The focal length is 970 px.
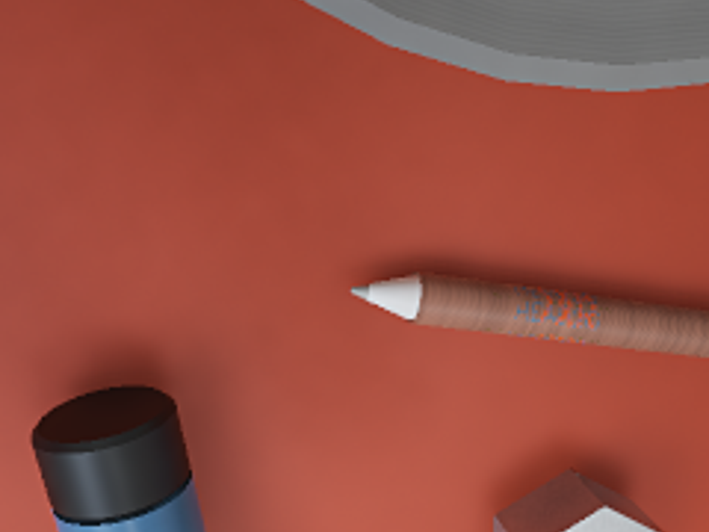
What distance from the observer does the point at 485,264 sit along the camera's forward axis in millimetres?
145

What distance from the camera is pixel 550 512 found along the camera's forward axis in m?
0.150

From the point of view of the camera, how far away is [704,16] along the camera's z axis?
0.391 ft

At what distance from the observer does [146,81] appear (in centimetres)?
12.8

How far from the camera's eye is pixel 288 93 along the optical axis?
13.3 centimetres

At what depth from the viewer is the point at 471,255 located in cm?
14.4
